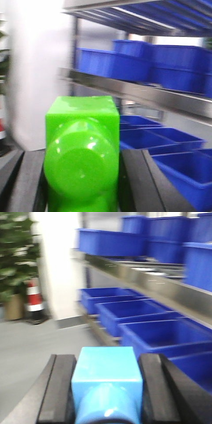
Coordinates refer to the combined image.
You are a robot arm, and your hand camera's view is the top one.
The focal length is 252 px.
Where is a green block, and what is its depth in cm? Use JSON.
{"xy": [81, 147], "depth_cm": 8.5}
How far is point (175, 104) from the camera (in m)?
1.291
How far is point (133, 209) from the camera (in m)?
0.076
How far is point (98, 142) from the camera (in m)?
0.088
